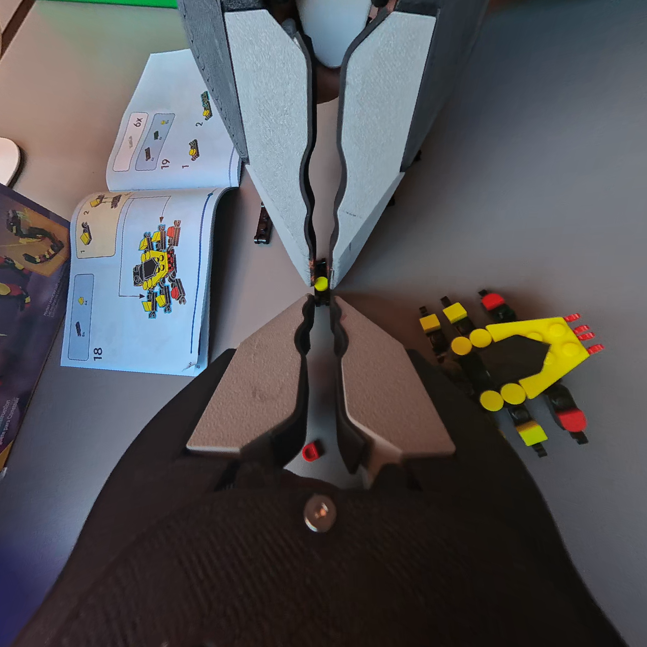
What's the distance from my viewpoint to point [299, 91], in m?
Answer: 0.092 m, roughly.
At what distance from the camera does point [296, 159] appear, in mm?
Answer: About 105 mm from the camera.
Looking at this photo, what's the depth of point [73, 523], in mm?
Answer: It's roughly 149 mm from the lens.
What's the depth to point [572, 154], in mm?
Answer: Roughly 153 mm.
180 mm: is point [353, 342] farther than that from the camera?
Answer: No.
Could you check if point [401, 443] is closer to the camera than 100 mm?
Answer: Yes.
